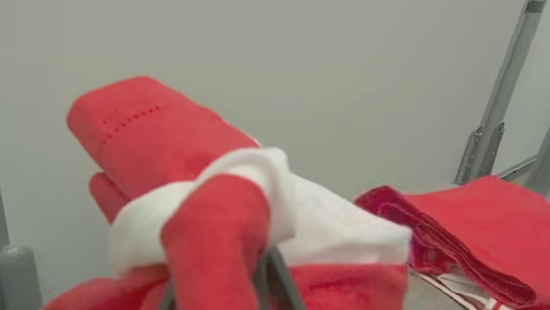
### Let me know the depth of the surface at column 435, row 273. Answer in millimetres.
It's 362 mm away.

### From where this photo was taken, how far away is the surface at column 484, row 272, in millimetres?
The surface at column 484, row 272 sits about 345 mm away.

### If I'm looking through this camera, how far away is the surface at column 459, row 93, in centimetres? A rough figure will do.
The surface at column 459, row 93 sits about 101 cm away.

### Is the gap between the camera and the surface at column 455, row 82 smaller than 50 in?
yes

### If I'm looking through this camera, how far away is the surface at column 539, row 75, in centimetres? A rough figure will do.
Roughly 110 cm from the viewpoint.

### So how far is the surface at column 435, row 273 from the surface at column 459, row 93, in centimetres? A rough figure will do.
Estimated: 72 cm.

